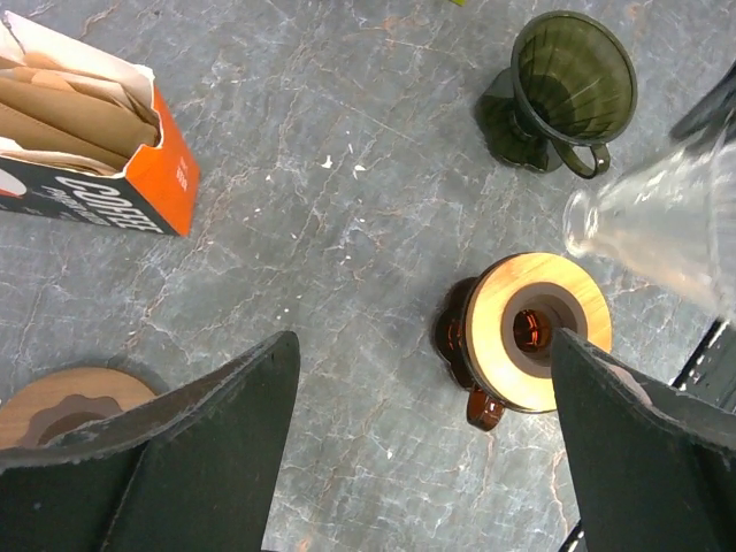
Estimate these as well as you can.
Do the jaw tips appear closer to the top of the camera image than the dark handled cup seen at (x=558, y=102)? nope
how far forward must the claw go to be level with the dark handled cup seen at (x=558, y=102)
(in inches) 12.0 in
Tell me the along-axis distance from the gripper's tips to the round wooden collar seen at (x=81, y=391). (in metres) 0.058 m
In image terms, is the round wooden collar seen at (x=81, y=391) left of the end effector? yep
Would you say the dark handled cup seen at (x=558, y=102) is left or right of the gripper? right
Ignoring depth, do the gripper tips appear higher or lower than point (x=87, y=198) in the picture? lower
